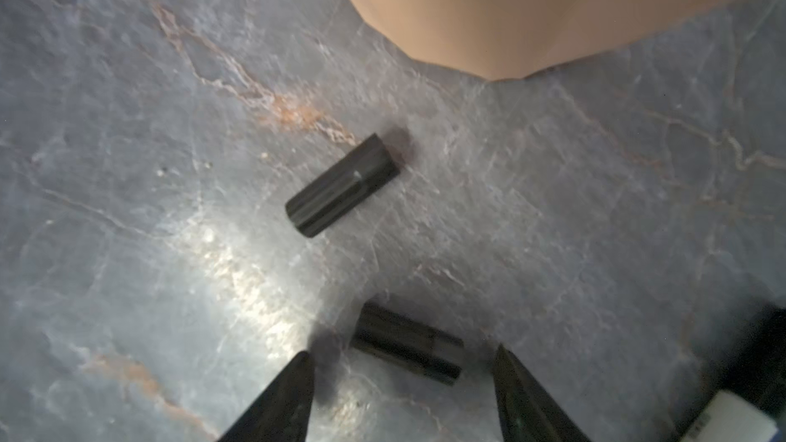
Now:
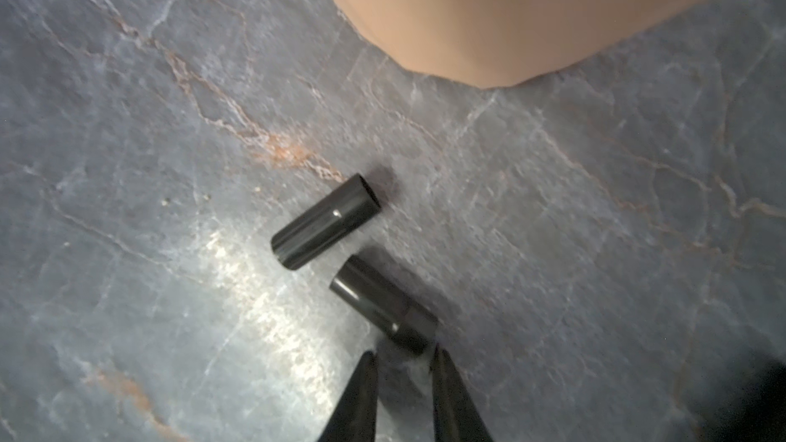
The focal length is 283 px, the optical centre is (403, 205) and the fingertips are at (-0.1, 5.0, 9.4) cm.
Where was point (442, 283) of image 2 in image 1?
[461, 245]
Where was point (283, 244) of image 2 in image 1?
[299, 210]
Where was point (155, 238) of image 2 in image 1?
[152, 211]
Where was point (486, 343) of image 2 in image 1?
[506, 303]
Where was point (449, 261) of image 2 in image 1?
[468, 224]
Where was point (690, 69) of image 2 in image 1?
[704, 23]
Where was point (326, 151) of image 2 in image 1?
[338, 112]
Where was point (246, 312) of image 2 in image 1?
[259, 285]
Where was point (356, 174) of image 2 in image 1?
[372, 135]
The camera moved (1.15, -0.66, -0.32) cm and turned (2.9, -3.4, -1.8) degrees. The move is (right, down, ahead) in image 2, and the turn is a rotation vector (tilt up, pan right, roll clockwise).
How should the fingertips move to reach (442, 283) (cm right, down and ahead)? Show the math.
Same point in image 1: (461, 245)
Lens distortion: small
Corrected for the turn = (461, 245) rotated by (-2.9, 3.4, 1.8) degrees = (478, 263)
Disparity in x = 478 - 442 = 36 px
Pixels from centre = 478 - 403 = 75 px
Depth = (focal length * move right - pixels from centre * move ahead) / disparity = (283 * 1.15 - 75 * (-0.32)) / 36 = (325.45 - (-24)) / 36 = 349.45 / 36 = 9.7 cm
Right of the camera ≈ 1.3 cm
Down from the camera ≈ 2.5 cm
Offset = (right, down, depth) - fingertips = (1.3, 2.5, 9.7) - (-0.1, 5.0, 9.4) = (1.4, -2.5, 0.3) cm
Between the fingers? no
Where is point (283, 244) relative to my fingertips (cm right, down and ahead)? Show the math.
Same point in image 1: (299, 210)
Lens distortion: small
Corrected for the turn = (299, 210) rotated by (-2.9, 3.4, 1.8) degrees = (317, 221)
Disparity in x = 317 - 283 = 34 px
Pixels from centre = 317 - 403 = -86 px
Depth = (focal length * move right - pixels from centre * move ahead) / disparity = (283 * 1.15 - (-86) * (-0.32)) / 34 = (325.45 - 27.52) / 34 = 297.93 / 34 = 8.8 cm
Right of the camera = (x - centre x) * depth / focal length = (283 - 403) * 8.8 / 283 = -3.7 cm
Down from the camera = (y - centre y) * depth / focal length = (244 - 205) * 8.8 / 283 = 1.2 cm
Offset = (right, down, depth) - fingertips = (-3.7, 1.2, 8.8) - (-0.1, 5.0, 9.4) = (-3.6, -3.8, -0.6) cm
Between the fingers? no
